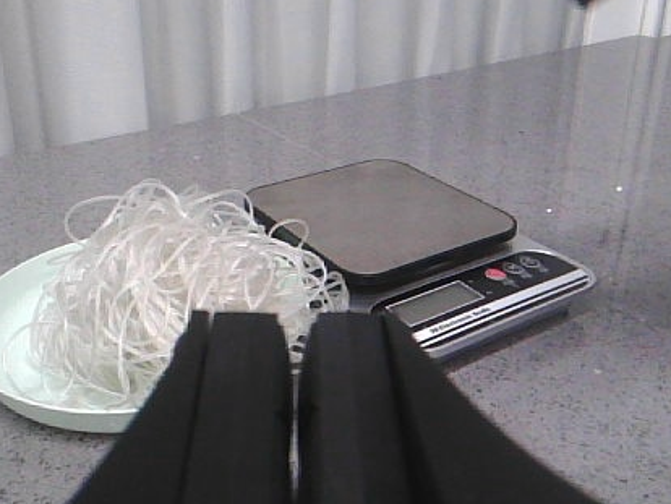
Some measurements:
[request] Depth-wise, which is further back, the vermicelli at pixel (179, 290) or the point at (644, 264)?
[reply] The point at (644, 264)
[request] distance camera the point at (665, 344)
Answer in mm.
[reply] Approximately 451 millimeters
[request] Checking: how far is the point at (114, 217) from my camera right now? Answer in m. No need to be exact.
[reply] Approximately 0.41 meters
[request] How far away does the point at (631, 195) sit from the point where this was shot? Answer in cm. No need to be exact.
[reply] Approximately 64 centimeters
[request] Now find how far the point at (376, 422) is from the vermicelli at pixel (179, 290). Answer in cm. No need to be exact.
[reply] Approximately 29 centimeters
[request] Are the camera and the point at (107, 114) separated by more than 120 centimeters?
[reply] No
